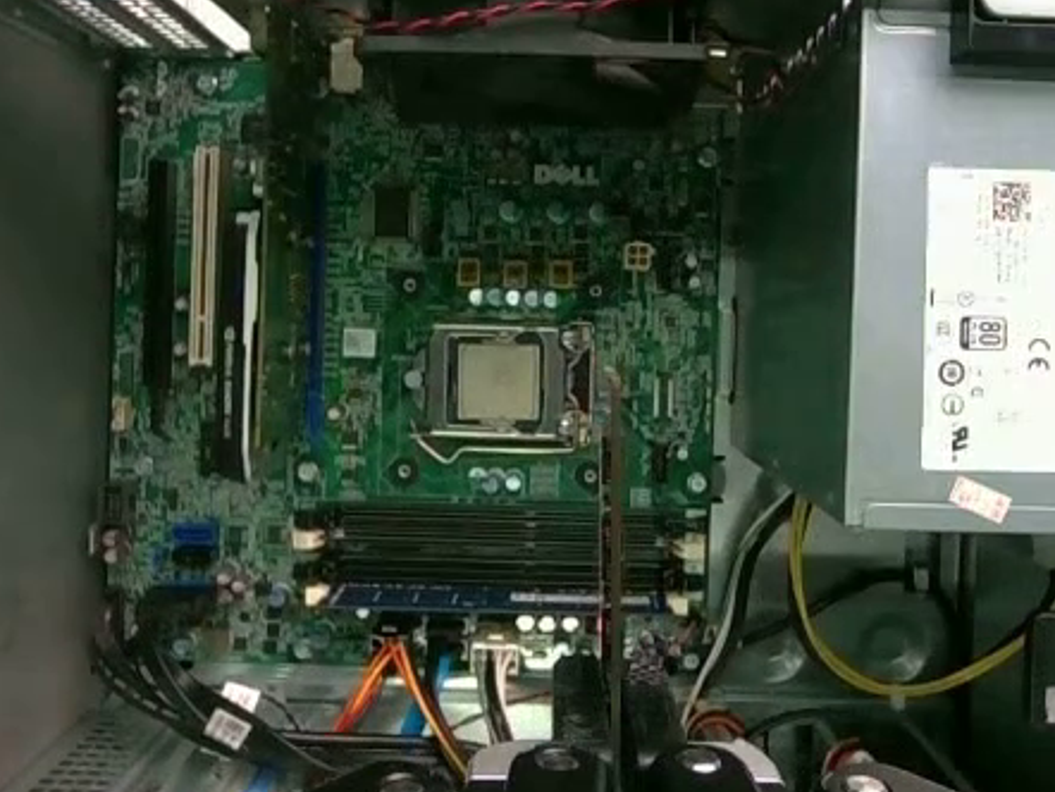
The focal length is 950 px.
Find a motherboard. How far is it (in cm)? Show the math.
Location: (414, 337)
Edge pixels: (114, 353), (715, 382)
Apparent size = √((715 - 114)² + (382 - 353)²) = 602 px
Physical size ≈ 24.1 cm
Distance from the camera = focal length · physical size / apparent size = 950 · 24.1 / 602 = 38.0 cm
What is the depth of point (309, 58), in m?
0.35
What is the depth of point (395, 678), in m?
0.36
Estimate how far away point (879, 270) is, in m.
0.24
